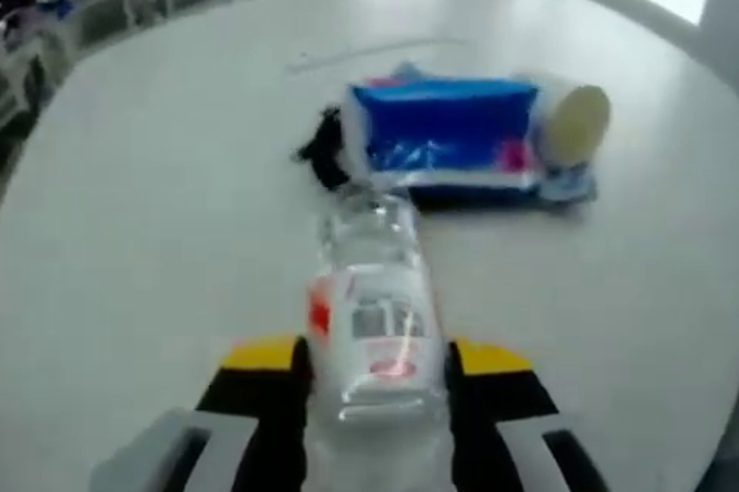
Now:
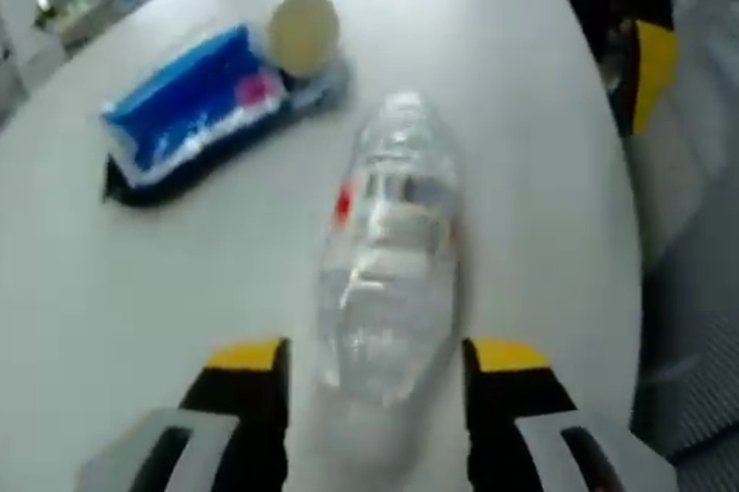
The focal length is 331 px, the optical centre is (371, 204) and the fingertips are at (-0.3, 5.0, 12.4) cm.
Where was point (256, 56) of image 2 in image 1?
[531, 123]
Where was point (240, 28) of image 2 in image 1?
[531, 88]
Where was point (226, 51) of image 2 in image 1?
[504, 102]
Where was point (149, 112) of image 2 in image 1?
[401, 111]
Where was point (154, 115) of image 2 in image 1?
[404, 117]
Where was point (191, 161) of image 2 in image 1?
[422, 189]
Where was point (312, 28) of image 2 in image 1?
[587, 126]
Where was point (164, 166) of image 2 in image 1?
[396, 178]
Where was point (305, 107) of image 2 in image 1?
[550, 202]
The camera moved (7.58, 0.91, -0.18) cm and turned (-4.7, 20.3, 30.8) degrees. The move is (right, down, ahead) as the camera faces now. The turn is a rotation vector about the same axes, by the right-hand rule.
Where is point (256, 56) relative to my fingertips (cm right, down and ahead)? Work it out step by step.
Same point in image 1: (531, 123)
Lens distortion: too large to triangulate
Estimated depth ≈ 22.3 cm
Right of the camera ≈ -8.8 cm
Down from the camera ≈ -11.3 cm
From the fingertips = (right, down, depth) − fingertips = (-8.8, -11.3, 22.3) − (-0.3, 5.0, 12.4) = (-8.5, -16.3, 9.9) cm
Would closing now pinch that exact spot? no
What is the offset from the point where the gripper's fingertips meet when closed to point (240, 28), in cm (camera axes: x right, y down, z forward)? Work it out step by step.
Same point in image 1: (531, 88)
Lens distortion: too large to triangulate
Estimated depth ≈ 21.0 cm
Right of the camera ≈ -9.9 cm
Down from the camera ≈ -13.3 cm
From the fingertips = (right, down, depth) − fingertips = (-9.9, -13.3, 21.0) − (-0.3, 5.0, 12.4) = (-9.6, -18.3, 8.6) cm
Would closing now pinch that exact spot? no
